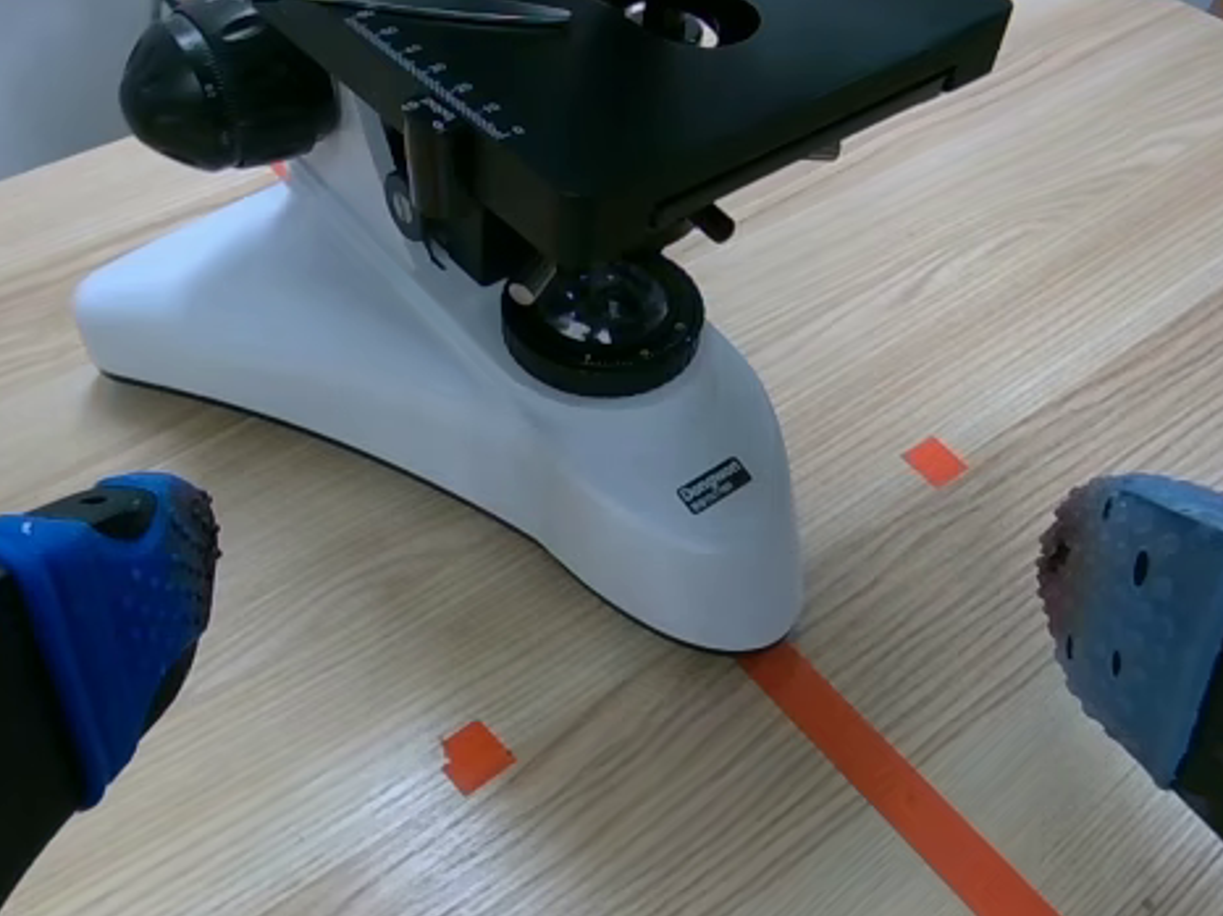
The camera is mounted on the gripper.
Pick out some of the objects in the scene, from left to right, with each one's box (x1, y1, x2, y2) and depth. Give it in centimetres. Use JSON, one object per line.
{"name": "orange tape square", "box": [444, 722, 514, 795], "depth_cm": 32.5}
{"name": "orange tape square", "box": [903, 436, 968, 488], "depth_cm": 40.5}

